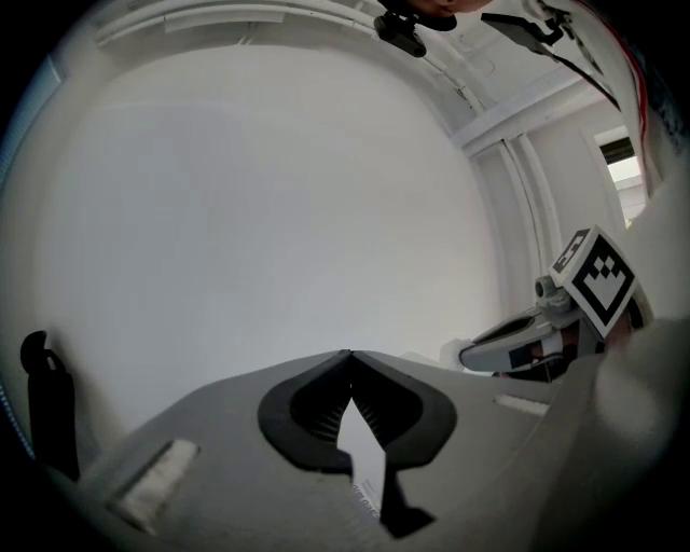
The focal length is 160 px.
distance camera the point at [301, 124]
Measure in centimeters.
46.8 centimeters.
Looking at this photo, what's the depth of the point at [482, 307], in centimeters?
The depth is 85.6 centimeters.
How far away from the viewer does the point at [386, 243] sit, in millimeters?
570 millimeters, roughly.
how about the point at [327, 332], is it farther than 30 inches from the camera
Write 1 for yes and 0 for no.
0
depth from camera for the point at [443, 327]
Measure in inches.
Approximately 26.7 inches.
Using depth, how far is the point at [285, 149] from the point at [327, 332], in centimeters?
Somewhere around 60.6 centimeters.
